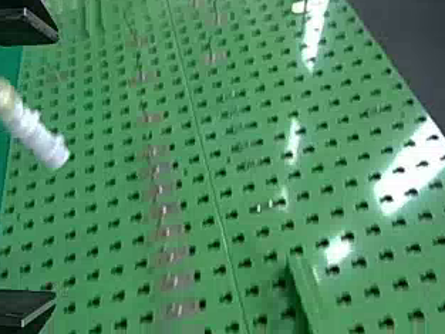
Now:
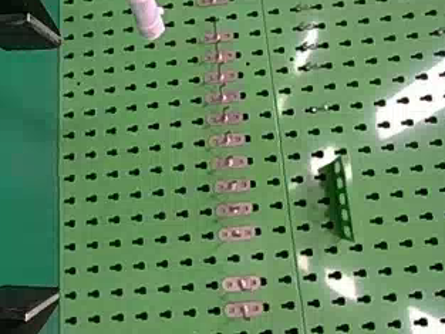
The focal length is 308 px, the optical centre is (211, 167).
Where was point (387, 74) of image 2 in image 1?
[327, 160]
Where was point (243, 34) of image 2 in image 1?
[179, 145]
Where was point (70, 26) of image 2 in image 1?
[16, 162]
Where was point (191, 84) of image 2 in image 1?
[131, 201]
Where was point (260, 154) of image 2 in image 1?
[207, 266]
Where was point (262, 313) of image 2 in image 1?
out of view
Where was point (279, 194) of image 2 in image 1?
[233, 312]
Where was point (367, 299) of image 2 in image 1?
out of view
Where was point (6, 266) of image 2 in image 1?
out of view
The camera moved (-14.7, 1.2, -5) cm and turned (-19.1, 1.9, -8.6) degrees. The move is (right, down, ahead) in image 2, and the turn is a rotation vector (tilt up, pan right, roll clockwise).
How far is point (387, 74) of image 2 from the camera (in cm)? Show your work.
In image 1: (327, 160)
Lens distortion: small
Without the rotation = (327, 160) rotated by (19.1, -1.9, 8.6) degrees = (329, 72)
Parallax in x = 329 - 387 = -58 px
Pixels from centre = 329 - 211 = 118 px
Depth = (focal length × move right - pixels from centre × move ahead) / parallax = (308 × (-14.7) - 118 × (-5)) / (-58) = (-4527.6 - (-590)) / (-58) = -3937.6 / (-58) = 67.9 cm
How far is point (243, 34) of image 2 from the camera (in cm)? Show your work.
In image 1: (179, 145)
Lens distortion: small
Without the rotation = (179, 145) rotated by (19.1, -1.9, 8.6) degrees = (178, 29)
Parallax in x = 178 - 243 = -65 px
Pixels from centre = 178 - 211 = -33 px
Depth = (focal length × move right - pixels from centre × move ahead) / parallax = (308 × (-14.7) - (-33) × (-5)) / (-65) = (-4527.6 - 165) / (-65) = -4692.6 / (-65) = 72.2 cm
